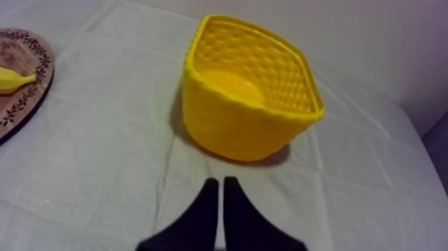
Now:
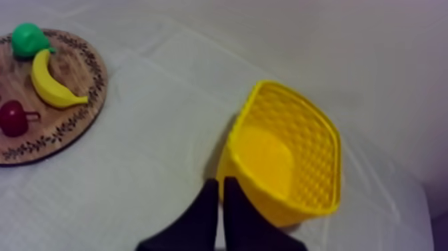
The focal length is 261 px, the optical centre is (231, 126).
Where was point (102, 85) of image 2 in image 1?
[48, 62]
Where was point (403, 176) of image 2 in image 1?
[379, 99]
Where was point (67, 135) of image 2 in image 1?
[19, 114]
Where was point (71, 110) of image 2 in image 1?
[20, 92]
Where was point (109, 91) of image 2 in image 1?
[57, 67]
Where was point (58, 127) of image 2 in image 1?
[8, 110]
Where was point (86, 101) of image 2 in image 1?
[34, 79]
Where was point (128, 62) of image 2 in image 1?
[72, 40]
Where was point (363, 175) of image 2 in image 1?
[339, 101]
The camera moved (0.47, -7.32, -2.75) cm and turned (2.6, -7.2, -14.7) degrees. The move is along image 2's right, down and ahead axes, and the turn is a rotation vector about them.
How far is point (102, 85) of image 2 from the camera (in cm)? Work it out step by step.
Match in image 1: (48, 62)
Lens distortion: too large to triangulate
Depth by eye ≈ 35.6 cm
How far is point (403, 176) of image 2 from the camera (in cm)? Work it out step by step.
Match in image 1: (379, 99)
Lens distortion: too large to triangulate
Depth by eye ≈ 62.1 cm
